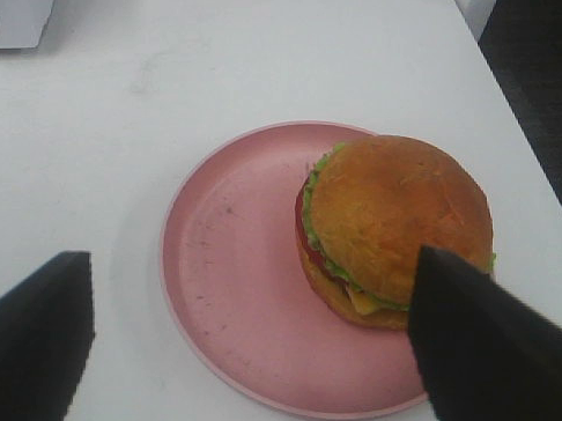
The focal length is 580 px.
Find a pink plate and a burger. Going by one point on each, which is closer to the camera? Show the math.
Pink plate: pixel (248, 311), depth ≈ 36.8 cm
Burger: pixel (384, 196), depth ≈ 30.2 cm
Comparison: 30.2 < 36.8
Answer: burger
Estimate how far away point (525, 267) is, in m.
0.40
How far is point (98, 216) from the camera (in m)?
0.42
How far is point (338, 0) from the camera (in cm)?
59.7
